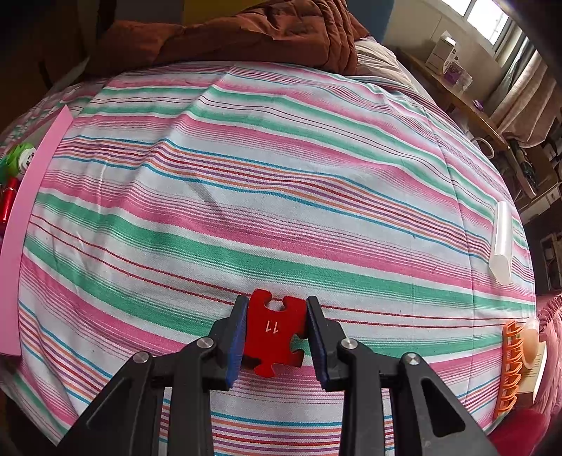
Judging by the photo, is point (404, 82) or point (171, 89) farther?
point (404, 82)

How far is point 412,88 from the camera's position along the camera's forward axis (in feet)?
0.964

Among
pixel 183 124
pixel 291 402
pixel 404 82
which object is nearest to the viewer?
pixel 291 402

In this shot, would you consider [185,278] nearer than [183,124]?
Yes

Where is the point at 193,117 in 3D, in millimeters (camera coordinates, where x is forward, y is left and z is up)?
(172, 81, 124)

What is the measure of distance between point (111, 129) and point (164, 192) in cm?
12.9

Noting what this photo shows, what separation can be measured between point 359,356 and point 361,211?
121 millimetres

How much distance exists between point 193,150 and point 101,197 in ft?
0.291

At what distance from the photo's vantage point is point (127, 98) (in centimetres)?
17.9

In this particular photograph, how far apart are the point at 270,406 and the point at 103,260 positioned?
142 mm

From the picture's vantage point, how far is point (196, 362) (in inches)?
2.56

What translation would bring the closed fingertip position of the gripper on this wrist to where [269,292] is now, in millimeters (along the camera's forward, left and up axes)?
(-13, 5, 10)

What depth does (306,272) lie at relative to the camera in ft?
0.446

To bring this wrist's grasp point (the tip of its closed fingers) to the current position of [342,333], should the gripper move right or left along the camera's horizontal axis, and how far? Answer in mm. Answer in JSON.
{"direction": "right", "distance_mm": 28}

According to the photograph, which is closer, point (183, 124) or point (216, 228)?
point (216, 228)

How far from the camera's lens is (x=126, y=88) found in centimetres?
18.6

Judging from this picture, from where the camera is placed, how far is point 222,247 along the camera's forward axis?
0.436 feet

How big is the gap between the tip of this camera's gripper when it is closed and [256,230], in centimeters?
5.0

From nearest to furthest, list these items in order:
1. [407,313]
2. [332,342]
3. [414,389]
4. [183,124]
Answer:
[414,389] → [332,342] → [407,313] → [183,124]

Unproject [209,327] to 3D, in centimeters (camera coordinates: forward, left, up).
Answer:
(11.3, 3.8, -4.7)

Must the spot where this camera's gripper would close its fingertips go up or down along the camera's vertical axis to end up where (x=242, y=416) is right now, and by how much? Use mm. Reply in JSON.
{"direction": "down", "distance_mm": 62}

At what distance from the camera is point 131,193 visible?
0.131 meters

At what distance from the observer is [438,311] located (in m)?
0.138

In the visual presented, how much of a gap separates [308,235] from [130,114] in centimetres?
23.4

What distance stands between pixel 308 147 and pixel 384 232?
0.099 meters

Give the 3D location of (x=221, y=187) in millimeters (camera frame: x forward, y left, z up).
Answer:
(150, 40, 42)

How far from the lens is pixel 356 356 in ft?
0.227
